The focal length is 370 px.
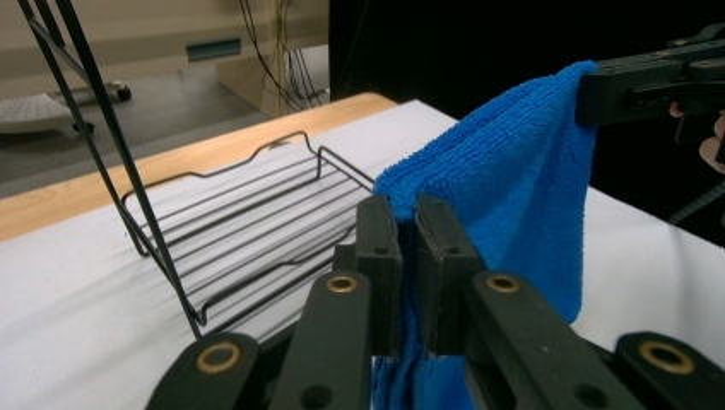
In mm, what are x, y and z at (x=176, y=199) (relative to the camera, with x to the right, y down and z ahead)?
(-192, -6, 381)

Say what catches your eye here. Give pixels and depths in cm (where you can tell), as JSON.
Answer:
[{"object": "rack", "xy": [259, 224], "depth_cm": 36.7}, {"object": "towel", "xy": [520, 195]}]

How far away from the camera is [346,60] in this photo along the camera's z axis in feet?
4.809

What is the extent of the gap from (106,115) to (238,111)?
70.84 inches

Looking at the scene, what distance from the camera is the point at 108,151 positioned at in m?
1.450

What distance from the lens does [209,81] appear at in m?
2.057

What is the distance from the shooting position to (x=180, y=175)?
0.429 m

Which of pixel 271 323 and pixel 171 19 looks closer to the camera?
pixel 271 323

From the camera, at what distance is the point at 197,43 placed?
4.411ft

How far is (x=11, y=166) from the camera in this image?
133.0 cm

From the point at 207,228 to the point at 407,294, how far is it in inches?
12.07

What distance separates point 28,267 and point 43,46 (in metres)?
0.192

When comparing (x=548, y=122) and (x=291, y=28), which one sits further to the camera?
(x=291, y=28)

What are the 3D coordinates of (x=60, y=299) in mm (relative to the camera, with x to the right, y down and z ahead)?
(-230, 72, 280)

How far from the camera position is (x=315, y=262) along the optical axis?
13.27 inches

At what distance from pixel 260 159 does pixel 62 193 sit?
21.2cm

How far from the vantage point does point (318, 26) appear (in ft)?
5.350

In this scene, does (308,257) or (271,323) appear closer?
(271,323)
